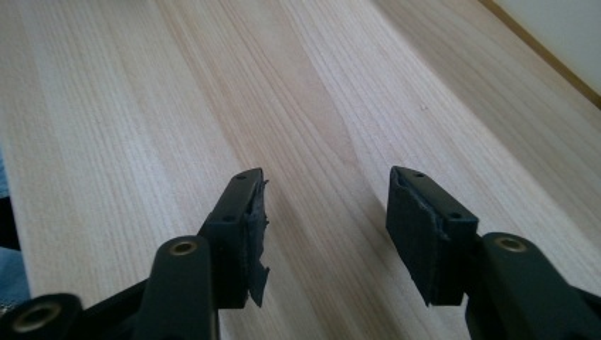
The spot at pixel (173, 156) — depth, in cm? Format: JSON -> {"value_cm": 12.1}
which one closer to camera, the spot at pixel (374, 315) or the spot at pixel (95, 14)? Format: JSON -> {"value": "spot at pixel (374, 315)"}
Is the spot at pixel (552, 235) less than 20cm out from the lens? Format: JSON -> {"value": true}
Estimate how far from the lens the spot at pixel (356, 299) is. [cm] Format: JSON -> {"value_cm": 10.0}
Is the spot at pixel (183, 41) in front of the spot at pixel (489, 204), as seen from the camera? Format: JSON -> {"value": false}
